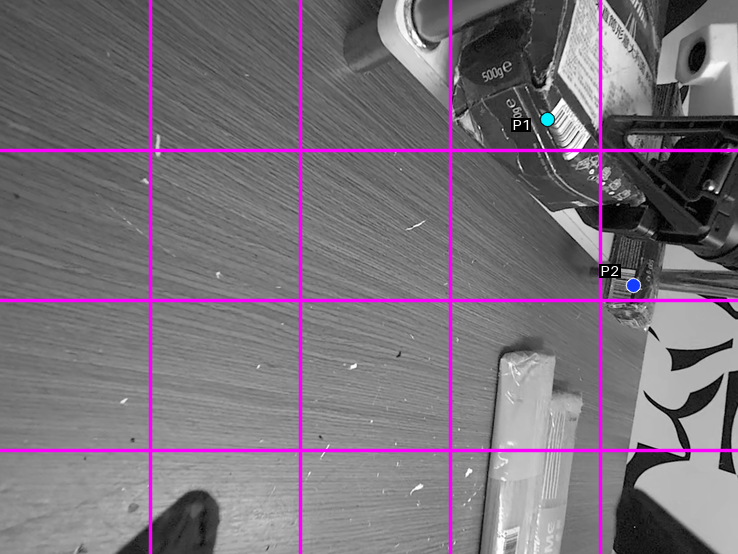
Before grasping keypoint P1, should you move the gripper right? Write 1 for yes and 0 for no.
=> 1
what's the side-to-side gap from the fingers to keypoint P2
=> right: 247mm
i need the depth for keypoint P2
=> 451mm
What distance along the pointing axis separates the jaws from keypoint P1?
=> 162mm
